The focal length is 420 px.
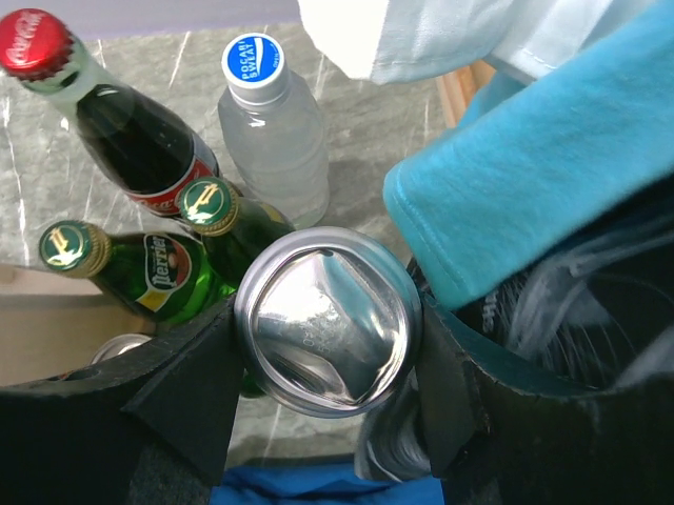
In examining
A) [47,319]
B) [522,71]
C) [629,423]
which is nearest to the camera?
[629,423]

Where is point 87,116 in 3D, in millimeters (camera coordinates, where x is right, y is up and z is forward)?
(-115, 60, 184)

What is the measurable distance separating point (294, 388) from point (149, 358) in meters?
0.045

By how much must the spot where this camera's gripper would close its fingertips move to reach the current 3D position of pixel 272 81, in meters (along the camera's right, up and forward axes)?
(-0.028, 0.096, 0.041)

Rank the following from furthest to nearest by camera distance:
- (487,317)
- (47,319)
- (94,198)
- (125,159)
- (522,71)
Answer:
(94,198)
(47,319)
(125,159)
(487,317)
(522,71)

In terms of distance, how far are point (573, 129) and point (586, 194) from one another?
0.046 feet

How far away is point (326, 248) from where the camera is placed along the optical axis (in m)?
0.117

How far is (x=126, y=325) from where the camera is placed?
0.322m

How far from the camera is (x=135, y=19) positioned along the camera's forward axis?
1.371 feet

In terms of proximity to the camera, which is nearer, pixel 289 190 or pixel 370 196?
pixel 289 190

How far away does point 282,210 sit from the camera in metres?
0.320

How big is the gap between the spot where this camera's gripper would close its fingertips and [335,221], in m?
0.245

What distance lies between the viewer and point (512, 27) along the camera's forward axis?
3.78 inches

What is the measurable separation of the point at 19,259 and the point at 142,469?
0.406 meters

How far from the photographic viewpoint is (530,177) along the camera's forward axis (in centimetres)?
10.4

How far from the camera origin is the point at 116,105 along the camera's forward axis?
0.628 ft

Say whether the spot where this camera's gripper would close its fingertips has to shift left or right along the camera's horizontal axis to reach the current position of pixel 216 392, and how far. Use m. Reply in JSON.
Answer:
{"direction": "left", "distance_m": 0.030}

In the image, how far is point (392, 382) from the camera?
11.6 centimetres

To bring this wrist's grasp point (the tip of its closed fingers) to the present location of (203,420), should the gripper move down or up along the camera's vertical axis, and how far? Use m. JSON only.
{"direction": "down", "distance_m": 0.025}

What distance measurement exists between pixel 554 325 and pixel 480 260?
0.144 ft

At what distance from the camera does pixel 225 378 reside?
0.400 feet

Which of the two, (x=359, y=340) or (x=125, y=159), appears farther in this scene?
(x=125, y=159)

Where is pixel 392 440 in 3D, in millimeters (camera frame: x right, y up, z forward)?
(20, -80, 173)

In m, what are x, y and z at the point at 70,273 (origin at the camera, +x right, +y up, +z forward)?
(-0.131, -0.011, 0.196)

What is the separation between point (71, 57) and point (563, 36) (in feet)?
0.549

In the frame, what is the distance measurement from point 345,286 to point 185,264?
0.194 meters

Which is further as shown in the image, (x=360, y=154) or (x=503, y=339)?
(x=360, y=154)
